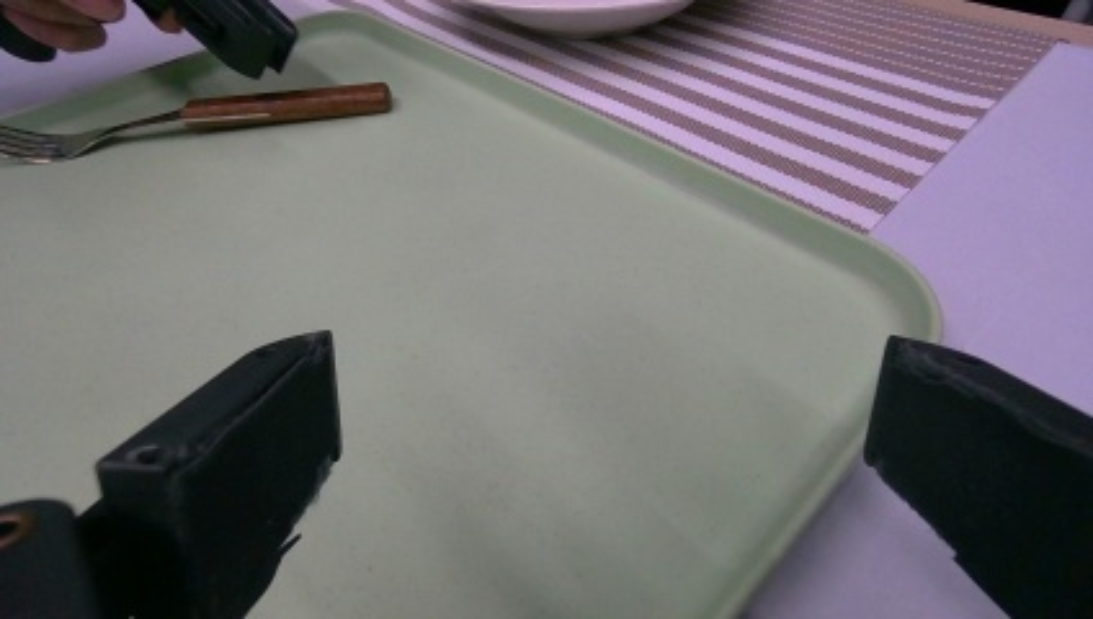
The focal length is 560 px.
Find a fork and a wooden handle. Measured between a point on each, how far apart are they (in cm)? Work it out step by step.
Fork: pixel (290, 107), depth ≈ 27.3 cm
Wooden handle: pixel (336, 101), depth ≈ 27.3 cm
Gap in the image plane ≈ 2.3 cm
Depth gap = 27.3 − 27.3 = 0.0 cm
Total distance = √(gap in the image plane² + depth gap²) = √(2.3² + 0.0²) = 2.3 cm
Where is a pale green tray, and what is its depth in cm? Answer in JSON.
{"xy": [612, 326], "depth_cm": 17.8}
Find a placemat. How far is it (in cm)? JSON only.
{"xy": [821, 96], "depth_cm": 26.7}
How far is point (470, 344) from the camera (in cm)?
17.7
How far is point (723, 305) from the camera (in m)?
0.180
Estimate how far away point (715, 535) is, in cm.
13.3
